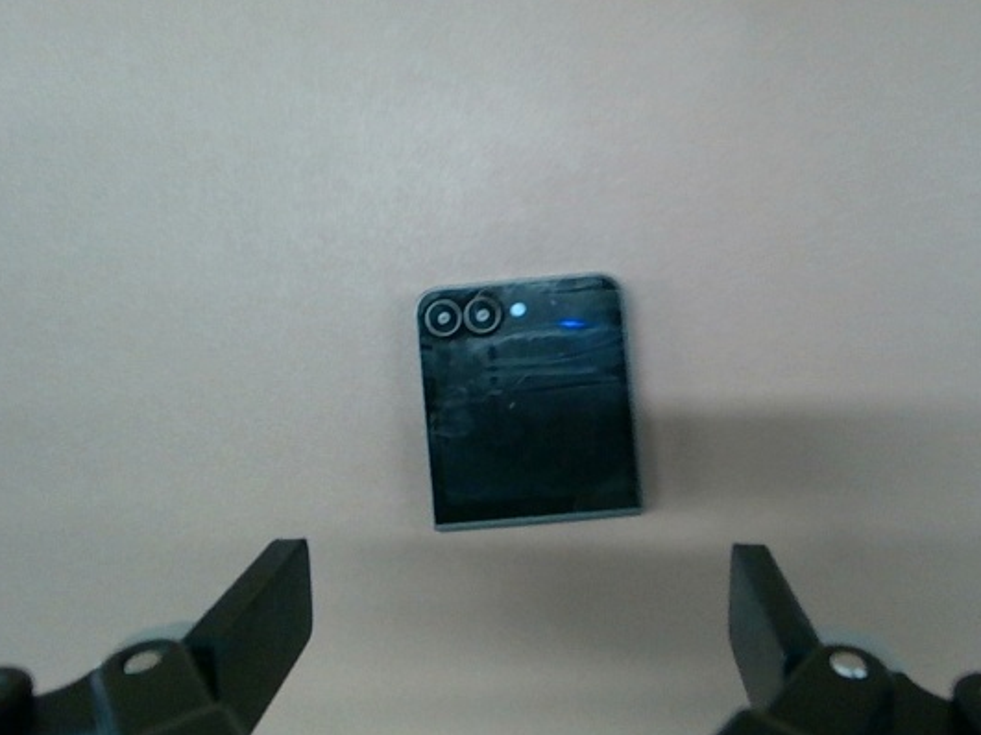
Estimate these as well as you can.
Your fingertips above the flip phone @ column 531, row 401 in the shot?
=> No.
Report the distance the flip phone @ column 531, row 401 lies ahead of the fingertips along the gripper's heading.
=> I'd say 81 mm.
